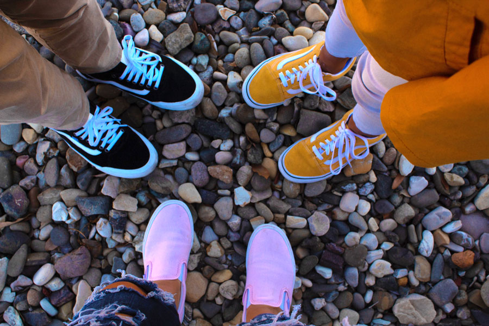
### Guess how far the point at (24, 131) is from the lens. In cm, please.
Roughly 73.7 centimeters.

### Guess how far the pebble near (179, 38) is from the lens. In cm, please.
Roughly 74.9 centimeters.

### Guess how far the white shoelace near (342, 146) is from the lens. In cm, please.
Roughly 66.9 centimeters.

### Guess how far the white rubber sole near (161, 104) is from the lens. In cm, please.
Roughly 71.4 centimeters.

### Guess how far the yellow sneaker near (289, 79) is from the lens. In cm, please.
Roughly 69.3 centimeters.

